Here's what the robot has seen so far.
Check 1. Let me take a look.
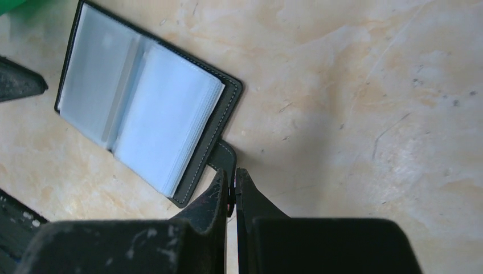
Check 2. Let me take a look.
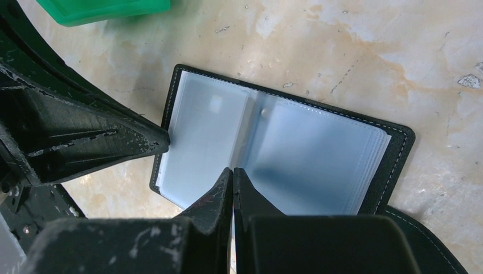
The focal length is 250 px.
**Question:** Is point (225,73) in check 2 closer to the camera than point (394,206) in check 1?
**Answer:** no

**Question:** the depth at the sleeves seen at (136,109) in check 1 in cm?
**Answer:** 18.3

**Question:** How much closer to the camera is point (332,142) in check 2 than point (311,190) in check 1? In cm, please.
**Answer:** 2.0

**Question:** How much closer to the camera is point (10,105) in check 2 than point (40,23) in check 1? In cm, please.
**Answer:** 9.4

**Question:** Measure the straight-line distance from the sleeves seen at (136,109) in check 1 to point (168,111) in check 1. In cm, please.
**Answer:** 2.8

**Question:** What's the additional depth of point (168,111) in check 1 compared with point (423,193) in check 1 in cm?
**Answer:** 4.2

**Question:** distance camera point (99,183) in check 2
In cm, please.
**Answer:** 24.3

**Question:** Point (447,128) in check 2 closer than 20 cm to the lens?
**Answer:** yes

